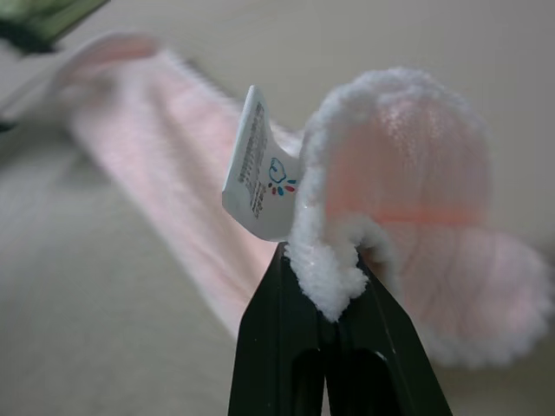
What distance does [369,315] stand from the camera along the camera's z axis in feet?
0.208

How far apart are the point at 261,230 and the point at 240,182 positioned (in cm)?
1.4

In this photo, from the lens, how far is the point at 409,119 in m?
0.096

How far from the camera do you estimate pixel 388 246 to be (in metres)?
0.086

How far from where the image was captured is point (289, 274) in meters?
0.068

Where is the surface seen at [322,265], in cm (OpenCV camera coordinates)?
(0.9, 1.1, 6.7)

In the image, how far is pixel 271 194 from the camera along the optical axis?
9.3cm

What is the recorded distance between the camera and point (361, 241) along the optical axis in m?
0.078

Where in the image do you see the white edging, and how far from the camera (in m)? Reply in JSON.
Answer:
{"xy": [334, 276], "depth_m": 0.066}

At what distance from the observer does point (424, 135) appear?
0.343ft

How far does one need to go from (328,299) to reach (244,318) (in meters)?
0.016

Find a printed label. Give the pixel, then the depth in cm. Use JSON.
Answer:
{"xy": [260, 170], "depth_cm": 9.3}

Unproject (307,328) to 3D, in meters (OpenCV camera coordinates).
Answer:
(0.006, 0.021, 0.060)

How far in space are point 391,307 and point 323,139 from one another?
0.136 feet

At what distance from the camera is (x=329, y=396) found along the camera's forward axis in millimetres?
64
